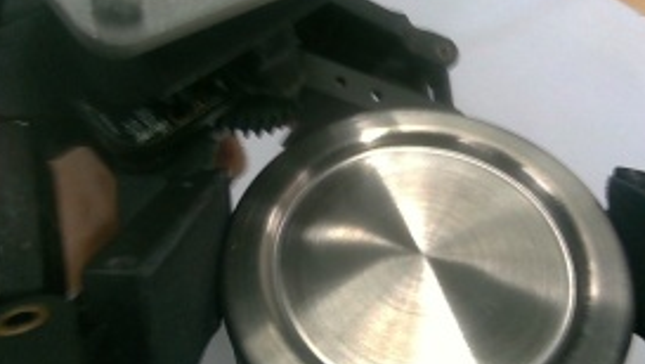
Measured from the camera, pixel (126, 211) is 11 centimeters away.
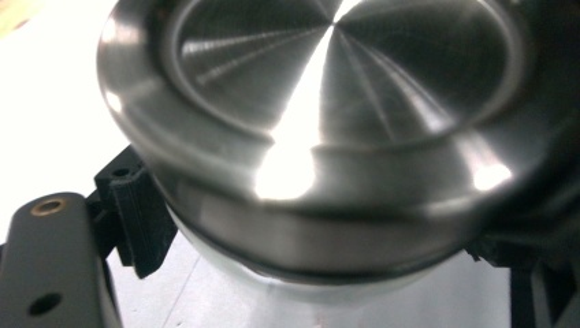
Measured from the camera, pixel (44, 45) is 30 centimeters away.
